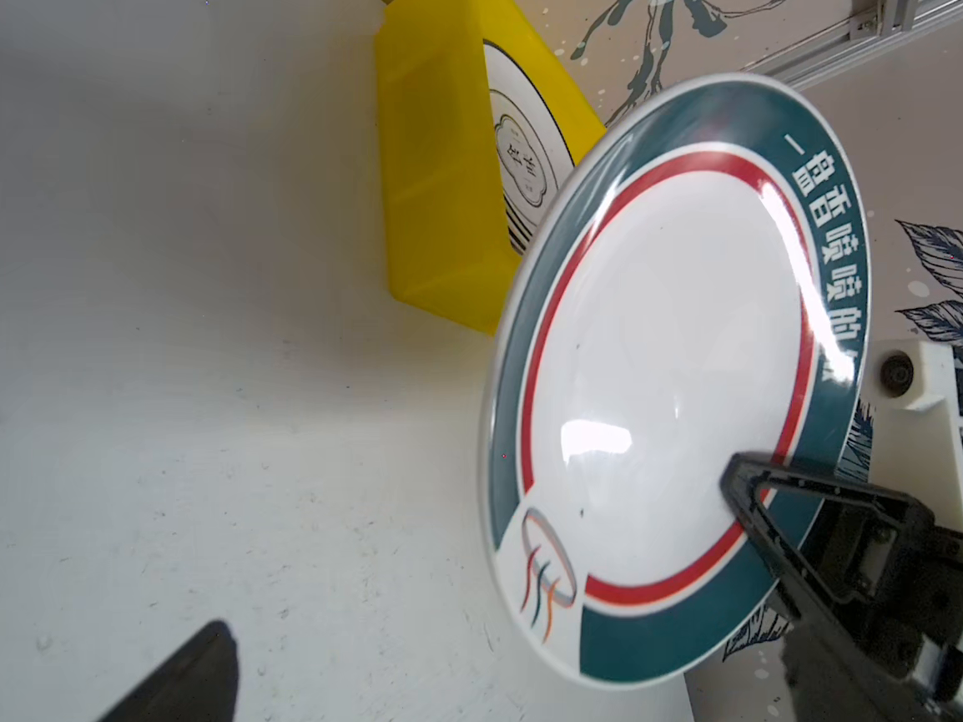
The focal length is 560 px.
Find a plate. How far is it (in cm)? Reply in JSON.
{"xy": [683, 330], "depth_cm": 21.1}
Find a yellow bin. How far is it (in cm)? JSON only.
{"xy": [488, 121], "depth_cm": 34.6}
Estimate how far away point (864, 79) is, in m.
0.68
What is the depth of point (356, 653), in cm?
28.3
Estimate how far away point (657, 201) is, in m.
0.18
